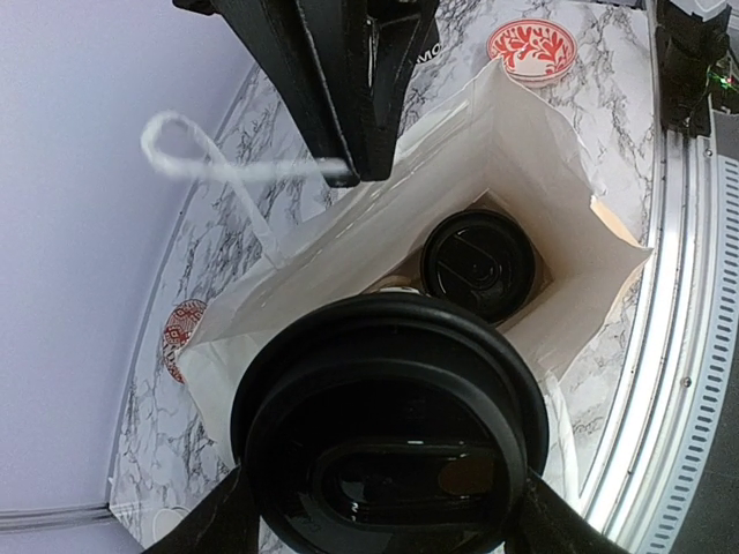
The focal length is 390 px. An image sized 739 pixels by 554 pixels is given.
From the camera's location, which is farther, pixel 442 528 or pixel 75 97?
pixel 75 97

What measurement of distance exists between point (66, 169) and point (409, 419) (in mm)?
642

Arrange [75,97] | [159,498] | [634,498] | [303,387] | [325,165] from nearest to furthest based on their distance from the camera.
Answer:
[303,387], [325,165], [634,498], [75,97], [159,498]

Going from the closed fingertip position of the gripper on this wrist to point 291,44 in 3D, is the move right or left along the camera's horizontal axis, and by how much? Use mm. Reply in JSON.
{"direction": "left", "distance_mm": 24}

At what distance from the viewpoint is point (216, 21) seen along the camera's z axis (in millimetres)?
592

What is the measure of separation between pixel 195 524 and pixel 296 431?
0.031 metres

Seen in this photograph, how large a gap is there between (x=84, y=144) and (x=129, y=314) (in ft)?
1.024

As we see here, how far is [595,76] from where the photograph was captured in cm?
41.3

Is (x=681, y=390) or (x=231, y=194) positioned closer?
(x=681, y=390)

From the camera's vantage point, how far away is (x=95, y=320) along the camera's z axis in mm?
552

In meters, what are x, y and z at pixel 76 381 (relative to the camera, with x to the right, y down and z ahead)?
(-0.528, 0.169, 0.532)

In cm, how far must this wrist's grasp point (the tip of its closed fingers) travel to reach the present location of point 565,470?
33.2

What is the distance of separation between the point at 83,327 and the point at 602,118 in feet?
2.751

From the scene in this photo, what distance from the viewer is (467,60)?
0.494 meters

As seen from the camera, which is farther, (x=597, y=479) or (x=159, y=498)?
(x=159, y=498)

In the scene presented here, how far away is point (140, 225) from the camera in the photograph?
1.960 feet

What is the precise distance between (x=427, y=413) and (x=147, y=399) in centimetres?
66.6

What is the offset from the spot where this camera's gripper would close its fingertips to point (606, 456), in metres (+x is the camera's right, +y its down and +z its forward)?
(0.231, 0.120, 0.227)

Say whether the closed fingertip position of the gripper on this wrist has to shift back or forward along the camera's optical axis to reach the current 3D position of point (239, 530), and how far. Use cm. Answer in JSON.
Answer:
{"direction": "back", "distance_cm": 2.5}

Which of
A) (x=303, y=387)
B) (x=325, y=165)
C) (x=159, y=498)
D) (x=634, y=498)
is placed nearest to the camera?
(x=303, y=387)

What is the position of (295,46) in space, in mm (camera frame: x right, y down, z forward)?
(-22, -64, 90)

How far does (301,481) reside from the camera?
0.278ft

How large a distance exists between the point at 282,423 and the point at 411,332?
0.035 meters

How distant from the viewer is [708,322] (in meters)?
0.307

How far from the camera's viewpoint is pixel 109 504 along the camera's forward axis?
574 mm

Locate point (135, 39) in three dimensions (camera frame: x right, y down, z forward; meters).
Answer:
(-0.401, -0.408, 0.474)

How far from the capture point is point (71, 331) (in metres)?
0.512
